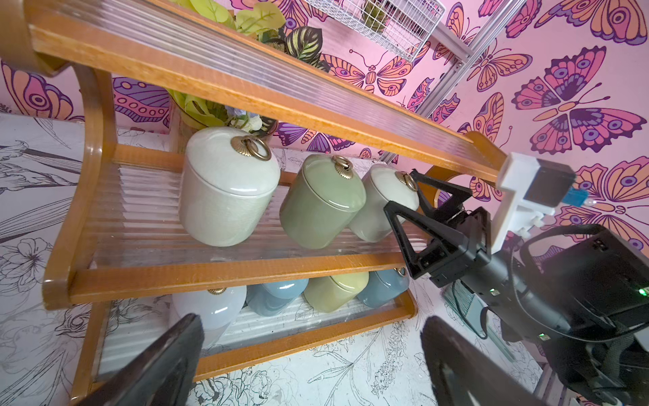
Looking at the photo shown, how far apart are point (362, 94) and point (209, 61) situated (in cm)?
15.8

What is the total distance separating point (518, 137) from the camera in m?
0.621

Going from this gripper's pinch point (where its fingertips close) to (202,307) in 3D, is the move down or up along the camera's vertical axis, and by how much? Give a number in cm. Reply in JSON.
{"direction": "down", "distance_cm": 5.0}

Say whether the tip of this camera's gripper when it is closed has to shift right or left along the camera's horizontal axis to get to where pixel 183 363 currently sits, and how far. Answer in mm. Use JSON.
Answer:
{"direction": "left", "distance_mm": 45}

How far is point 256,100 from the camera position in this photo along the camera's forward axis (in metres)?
0.127

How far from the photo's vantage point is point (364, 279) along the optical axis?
0.339 m

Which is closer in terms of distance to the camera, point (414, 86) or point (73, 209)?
point (73, 209)

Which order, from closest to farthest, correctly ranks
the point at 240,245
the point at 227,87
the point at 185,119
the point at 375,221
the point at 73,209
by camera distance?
the point at 227,87 → the point at 73,209 → the point at 240,245 → the point at 375,221 → the point at 185,119

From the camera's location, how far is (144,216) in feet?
0.658

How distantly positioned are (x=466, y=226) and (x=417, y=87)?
25.56 inches

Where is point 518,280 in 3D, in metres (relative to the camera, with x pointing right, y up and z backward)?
(0.212, -0.078, -0.234)

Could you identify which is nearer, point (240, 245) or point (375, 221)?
point (240, 245)

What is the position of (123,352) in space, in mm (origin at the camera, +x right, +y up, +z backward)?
(-211, -159, -251)

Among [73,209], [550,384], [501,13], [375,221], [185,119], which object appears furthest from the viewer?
[501,13]

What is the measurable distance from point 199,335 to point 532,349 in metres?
0.848

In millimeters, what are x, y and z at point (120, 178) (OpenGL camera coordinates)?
(-179, 18, -210)

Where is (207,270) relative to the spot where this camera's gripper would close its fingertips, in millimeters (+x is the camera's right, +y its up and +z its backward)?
(-89, -5, -93)

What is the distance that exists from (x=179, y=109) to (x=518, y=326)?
1.534 feet

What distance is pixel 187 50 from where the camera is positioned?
0.440 ft

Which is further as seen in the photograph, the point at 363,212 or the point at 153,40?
the point at 363,212

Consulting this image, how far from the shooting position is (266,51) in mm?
189

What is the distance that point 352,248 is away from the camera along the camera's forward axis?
0.980ft

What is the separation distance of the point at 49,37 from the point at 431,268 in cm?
29.0

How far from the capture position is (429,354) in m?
0.086

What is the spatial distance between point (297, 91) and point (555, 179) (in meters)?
0.226

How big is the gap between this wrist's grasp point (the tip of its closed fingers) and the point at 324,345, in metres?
0.308

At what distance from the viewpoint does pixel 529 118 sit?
0.600 m
